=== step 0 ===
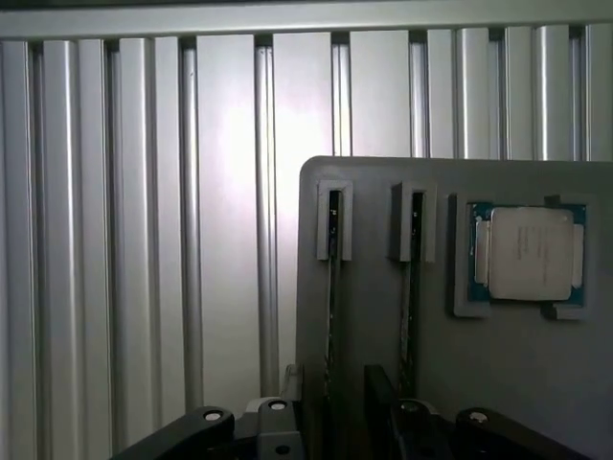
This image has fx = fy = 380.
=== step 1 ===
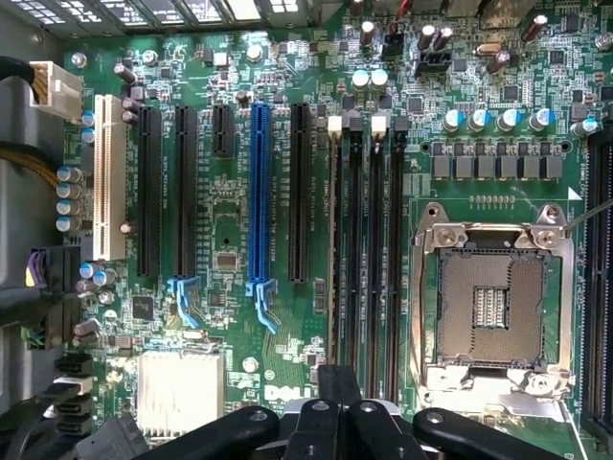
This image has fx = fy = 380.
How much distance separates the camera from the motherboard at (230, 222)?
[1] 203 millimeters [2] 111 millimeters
[1]
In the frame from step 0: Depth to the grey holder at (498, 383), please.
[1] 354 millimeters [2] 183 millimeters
[2]
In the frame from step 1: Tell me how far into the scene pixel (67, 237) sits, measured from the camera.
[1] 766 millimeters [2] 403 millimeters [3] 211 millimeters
[3]
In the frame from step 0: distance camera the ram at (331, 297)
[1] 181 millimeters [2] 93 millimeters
[1]
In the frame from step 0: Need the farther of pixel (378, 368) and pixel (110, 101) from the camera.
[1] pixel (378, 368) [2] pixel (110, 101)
[2]
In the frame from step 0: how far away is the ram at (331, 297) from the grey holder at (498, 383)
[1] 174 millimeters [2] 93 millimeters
[2]
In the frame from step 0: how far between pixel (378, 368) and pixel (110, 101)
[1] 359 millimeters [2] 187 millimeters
[2]
